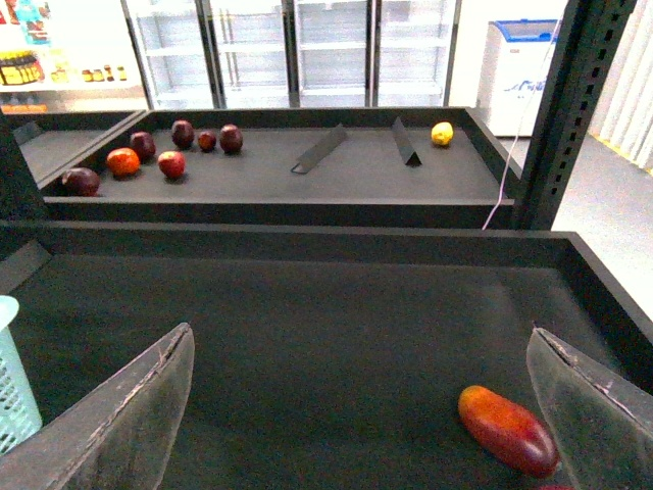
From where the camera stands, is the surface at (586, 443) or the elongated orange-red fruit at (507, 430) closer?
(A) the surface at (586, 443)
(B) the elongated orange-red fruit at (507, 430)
A
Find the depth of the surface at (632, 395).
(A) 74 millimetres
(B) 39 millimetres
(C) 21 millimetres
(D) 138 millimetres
A
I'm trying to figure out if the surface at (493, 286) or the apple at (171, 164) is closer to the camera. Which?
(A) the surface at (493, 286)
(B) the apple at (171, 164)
A
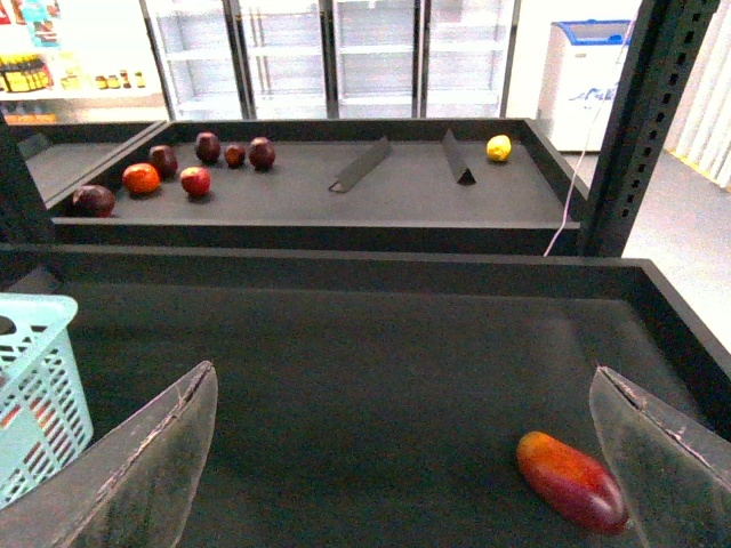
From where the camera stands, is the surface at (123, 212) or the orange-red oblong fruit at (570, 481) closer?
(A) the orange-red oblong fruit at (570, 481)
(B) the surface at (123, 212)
A
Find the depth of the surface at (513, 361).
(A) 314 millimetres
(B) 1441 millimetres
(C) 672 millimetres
C
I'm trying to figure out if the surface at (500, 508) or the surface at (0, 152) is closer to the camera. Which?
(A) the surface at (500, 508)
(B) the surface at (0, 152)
A
